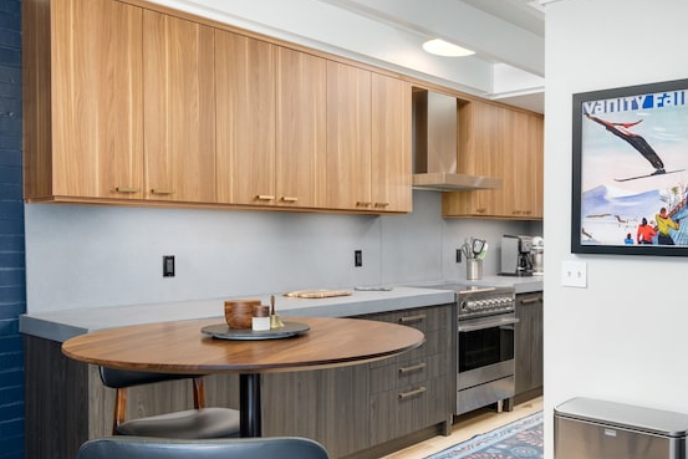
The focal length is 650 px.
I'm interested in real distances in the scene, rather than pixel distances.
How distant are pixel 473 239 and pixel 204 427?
11.7ft

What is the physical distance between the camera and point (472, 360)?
4.44m

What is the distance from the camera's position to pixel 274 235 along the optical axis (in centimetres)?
410

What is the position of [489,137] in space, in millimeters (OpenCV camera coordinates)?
(1209, -764, 5331)

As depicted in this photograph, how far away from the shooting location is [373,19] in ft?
13.7

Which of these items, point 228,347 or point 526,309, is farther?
point 526,309

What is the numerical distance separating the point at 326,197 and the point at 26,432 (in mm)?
1999

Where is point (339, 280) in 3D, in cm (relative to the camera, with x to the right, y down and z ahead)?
(-3, 36, 453)

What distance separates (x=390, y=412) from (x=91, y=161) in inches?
85.3

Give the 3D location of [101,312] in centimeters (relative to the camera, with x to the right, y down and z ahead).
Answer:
(-114, 39, 307)

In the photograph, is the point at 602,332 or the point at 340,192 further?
the point at 340,192

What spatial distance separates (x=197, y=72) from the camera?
3272mm

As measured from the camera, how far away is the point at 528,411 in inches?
191

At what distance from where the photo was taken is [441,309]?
4.19 metres

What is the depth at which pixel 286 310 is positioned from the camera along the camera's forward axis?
3.24 meters

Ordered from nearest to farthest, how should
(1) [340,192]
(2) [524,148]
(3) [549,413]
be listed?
(3) [549,413] → (1) [340,192] → (2) [524,148]

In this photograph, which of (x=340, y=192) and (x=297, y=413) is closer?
(x=297, y=413)

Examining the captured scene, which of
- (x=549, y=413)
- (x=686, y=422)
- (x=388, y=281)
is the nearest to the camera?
(x=686, y=422)

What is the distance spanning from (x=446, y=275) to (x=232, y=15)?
9.64ft

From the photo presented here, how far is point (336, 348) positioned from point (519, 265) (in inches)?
173

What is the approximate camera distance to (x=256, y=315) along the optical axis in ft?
6.85

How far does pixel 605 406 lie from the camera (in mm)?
2545

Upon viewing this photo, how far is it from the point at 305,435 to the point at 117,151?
166cm
